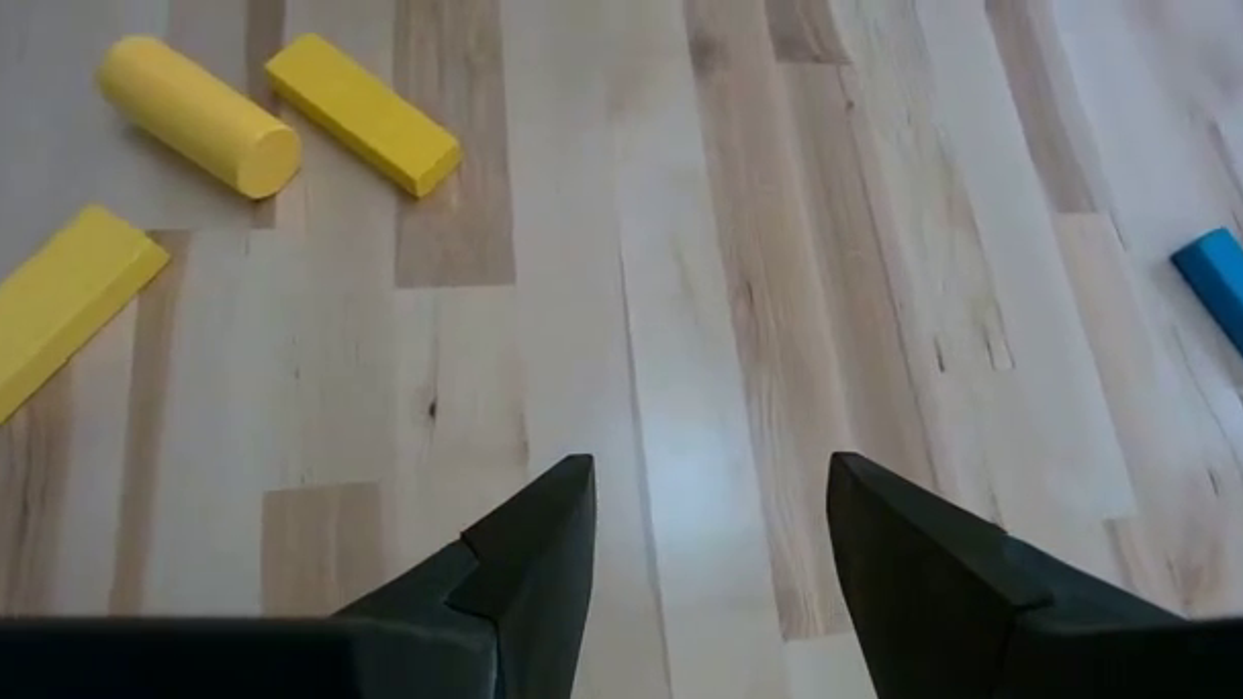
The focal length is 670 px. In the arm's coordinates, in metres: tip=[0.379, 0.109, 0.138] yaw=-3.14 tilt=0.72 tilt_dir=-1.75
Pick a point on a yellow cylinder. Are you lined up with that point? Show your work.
Yellow cylinder: at (197, 119)
Where the gripper would land if lowered straight down: (614, 554)
Gap right in the picture ≈ -0.154 m
Gap up in the picture ≈ 0.139 m
Picture right, in the arm's axes = (cos(yaw), sin(yaw)) = (cos(-3.14), sin(-3.14)) = (-1.000, -0.002)
Picture up, in the arm's axes = (-sin(yaw), cos(yaw)) = (0.002, -1.000)
Move = gap right × picture right + gap up × picture up = -0.154 × (-1.000, -0.002) + 0.139 × (0.002, -1.000) = (0.154, -0.139) m
Target = tip + move = (0.379, 0.109) + (0.154, -0.139) = (0.533, -0.030) m
Length of the move = √(0.154² + (-0.139)²) = 0.207 m
Lined up (within 0.02 m)? 0.207 ≥ 0.02, so no
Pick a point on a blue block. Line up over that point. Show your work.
Blue block: at (1235, 297)
Where the gripper would land if lowered straight down: (614, 554)
Gap right in the picture ≈ 0.300 m
Gap up in the picture ≈ 0.125 m
Picture right, in the arm's axes = (cos(yaw), sin(yaw)) = (cos(-3.14), sin(-3.14)) = (-1.000, -0.002)
Picture up, in the arm's axes = (-sin(yaw), cos(yaw)) = (0.002, -1.000)
Move = gap right × picture right + gap up × picture up = 0.300 × (-1.000, -0.002) + 0.125 × (0.002, -1.000) = (-0.300, -0.126) m
Target = tip + move = (0.379, 0.109) + (-0.300, -0.126) = (0.079, -0.017) m
Length of the move = √((-0.300)² + (-0.126)²) = 0.325 m
Lined up before the move (within 0.02 m)? 0.325 ≥ 0.02, so no
